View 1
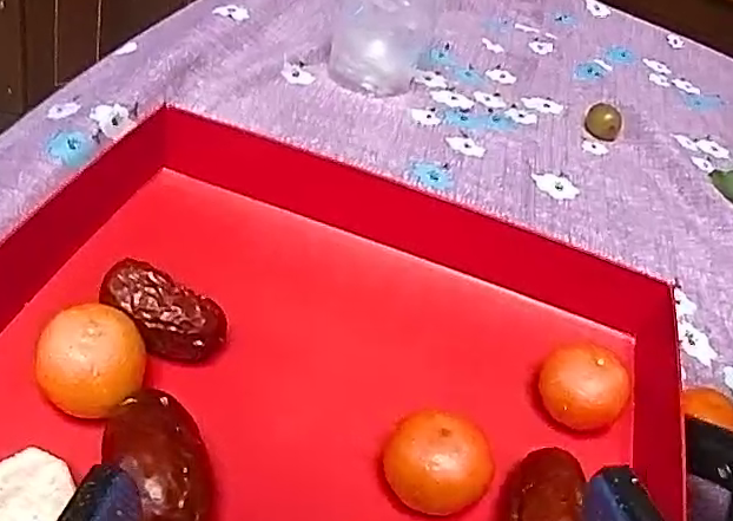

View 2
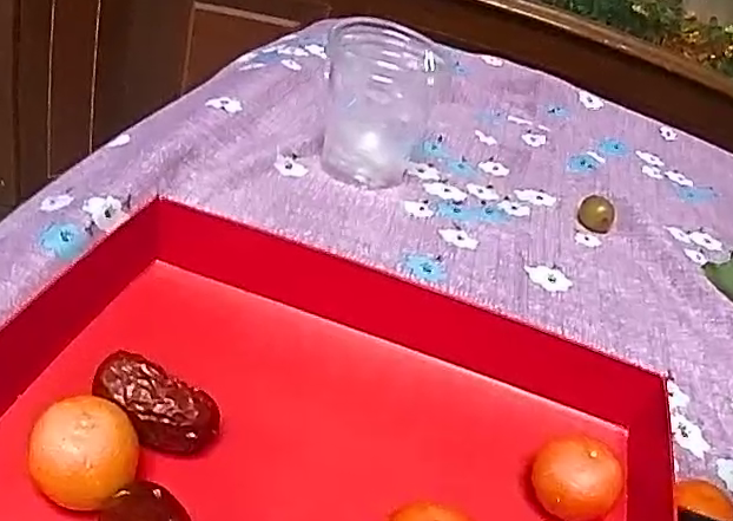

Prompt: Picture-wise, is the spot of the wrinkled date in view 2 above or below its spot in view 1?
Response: below

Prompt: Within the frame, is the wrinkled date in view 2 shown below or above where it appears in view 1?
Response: below

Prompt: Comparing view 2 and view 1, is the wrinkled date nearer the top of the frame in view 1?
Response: yes

